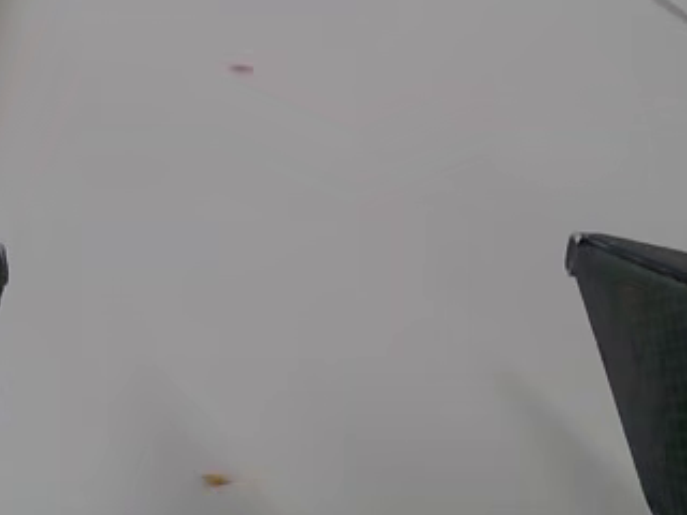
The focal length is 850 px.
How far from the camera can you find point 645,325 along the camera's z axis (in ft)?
0.307

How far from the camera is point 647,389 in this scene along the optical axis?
0.094m

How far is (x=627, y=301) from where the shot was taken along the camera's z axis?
0.318 ft

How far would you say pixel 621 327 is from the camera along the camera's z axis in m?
0.099

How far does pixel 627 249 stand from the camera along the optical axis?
98 millimetres
